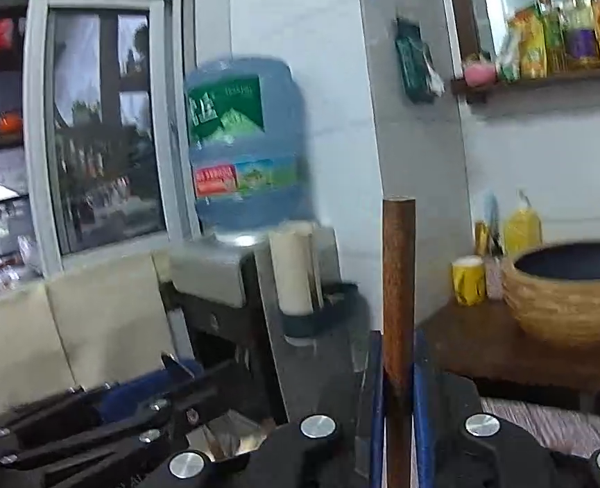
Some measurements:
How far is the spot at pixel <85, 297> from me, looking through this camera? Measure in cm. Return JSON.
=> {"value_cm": 92.9}
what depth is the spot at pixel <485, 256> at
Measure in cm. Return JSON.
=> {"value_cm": 105.2}
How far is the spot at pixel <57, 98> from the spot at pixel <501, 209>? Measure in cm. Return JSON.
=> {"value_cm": 122.5}
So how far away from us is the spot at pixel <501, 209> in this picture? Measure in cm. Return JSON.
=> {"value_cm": 107.4}
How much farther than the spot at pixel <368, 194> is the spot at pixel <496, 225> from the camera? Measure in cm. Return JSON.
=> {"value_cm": 16.3}
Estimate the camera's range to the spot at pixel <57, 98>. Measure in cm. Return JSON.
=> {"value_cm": 91.7}
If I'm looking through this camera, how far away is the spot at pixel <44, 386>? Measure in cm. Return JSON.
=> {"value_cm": 83.3}
